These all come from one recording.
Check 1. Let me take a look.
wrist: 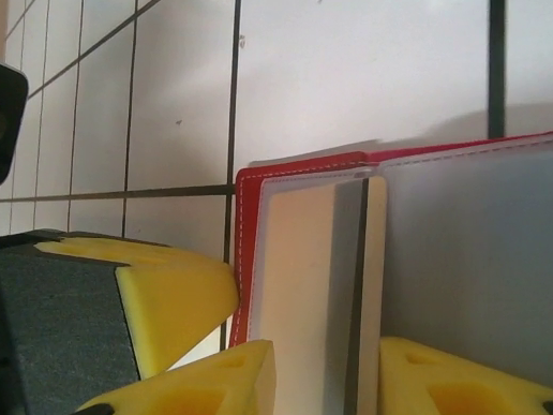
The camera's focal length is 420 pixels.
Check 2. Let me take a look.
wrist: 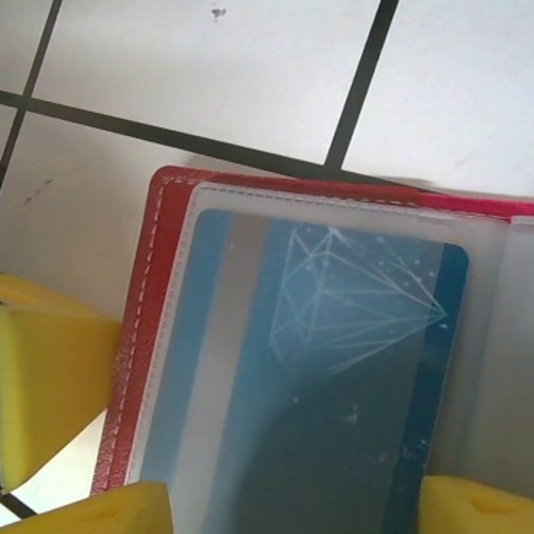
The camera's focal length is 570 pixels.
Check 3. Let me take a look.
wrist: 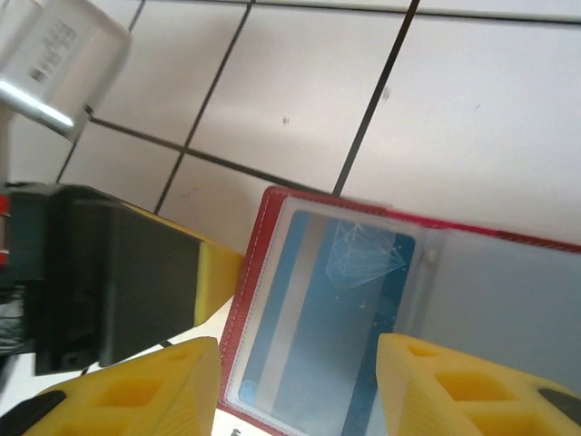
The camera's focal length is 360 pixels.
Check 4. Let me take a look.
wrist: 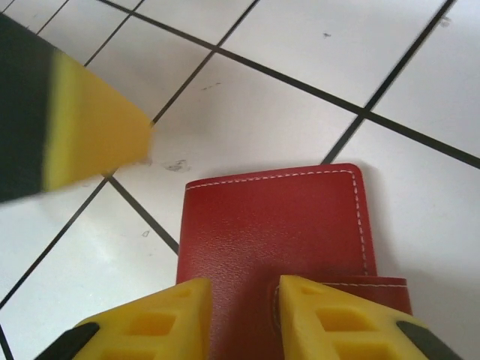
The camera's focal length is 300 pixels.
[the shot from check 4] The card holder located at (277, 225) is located 2.8 cm from the end effector's fingertips.
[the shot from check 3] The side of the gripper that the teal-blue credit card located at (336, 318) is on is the right.
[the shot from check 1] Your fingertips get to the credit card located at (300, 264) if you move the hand 0.6 cm left, 0.4 cm up and 3.0 cm forward.
